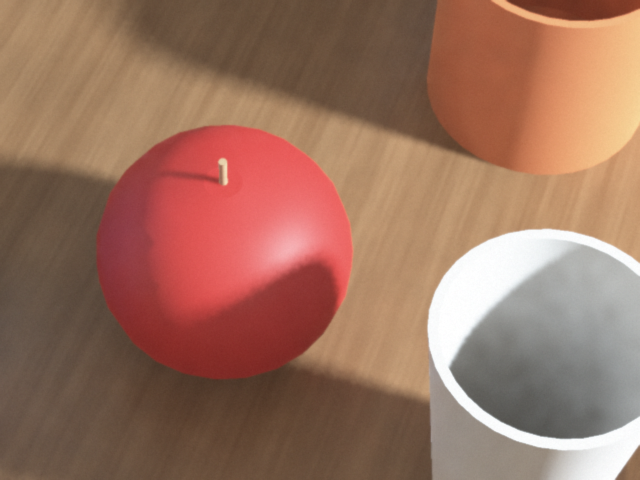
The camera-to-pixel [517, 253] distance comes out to 18.2 inches.
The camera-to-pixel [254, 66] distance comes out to 24.4 inches.
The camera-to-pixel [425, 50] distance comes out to 24.7 inches.
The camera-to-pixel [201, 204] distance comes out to 19.3 inches.
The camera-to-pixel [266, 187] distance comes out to 19.5 inches.
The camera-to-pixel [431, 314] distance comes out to 17.4 inches.
